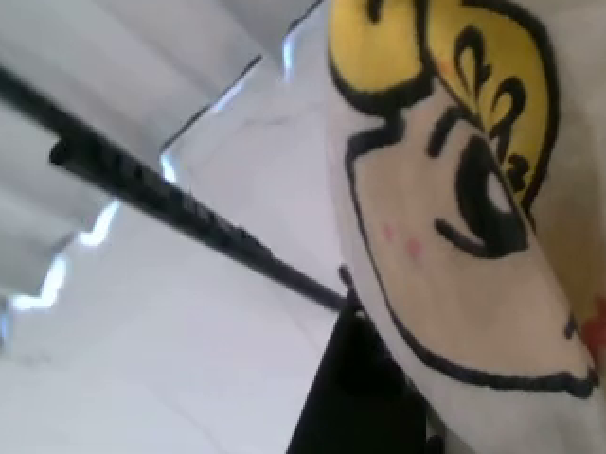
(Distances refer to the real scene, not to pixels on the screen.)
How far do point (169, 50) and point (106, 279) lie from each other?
54.0cm

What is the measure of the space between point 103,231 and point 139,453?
548mm

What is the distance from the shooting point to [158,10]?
1341 mm

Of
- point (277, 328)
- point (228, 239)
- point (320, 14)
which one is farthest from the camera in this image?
point (320, 14)

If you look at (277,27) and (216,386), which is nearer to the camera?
(216,386)

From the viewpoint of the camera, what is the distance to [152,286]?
1.43 m

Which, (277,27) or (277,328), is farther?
(277,27)

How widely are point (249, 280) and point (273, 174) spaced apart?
0.807 ft

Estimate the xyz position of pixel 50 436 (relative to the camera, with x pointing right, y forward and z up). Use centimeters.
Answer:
(-52.4, 140.3, -44.4)

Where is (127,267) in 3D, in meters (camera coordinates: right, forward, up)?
(-0.390, 1.492, -0.094)

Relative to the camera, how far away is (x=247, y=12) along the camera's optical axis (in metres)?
1.44

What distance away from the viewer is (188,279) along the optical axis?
1.39 m

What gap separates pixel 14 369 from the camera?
1.53 meters

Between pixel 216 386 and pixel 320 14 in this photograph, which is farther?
pixel 320 14

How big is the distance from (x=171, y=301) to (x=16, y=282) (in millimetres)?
442

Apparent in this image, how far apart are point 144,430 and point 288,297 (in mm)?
389

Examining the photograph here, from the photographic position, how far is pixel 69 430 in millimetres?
1382

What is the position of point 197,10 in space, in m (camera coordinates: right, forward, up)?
(-0.219, 1.380, 0.468)

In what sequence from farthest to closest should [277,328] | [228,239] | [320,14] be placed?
1. [320,14]
2. [277,328]
3. [228,239]

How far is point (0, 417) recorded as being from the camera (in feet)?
4.89

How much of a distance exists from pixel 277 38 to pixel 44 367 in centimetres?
92.6

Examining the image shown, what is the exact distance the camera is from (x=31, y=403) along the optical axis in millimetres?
1466

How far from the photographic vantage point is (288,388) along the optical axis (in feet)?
3.86
